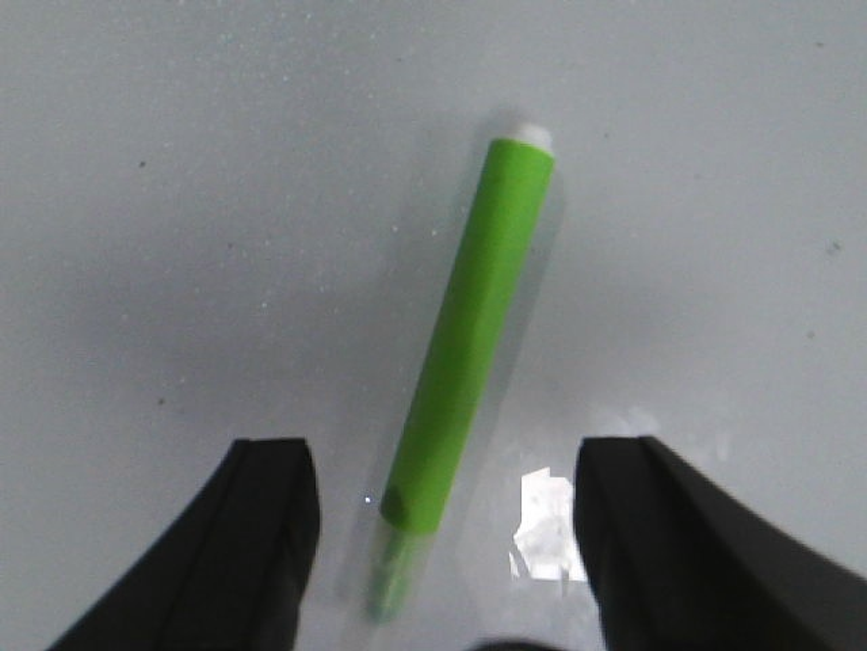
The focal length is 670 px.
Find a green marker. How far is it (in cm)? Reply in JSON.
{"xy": [519, 163], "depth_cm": 16.1}
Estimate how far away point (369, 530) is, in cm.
17.4
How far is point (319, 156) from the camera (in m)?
0.170
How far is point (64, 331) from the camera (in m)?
0.174
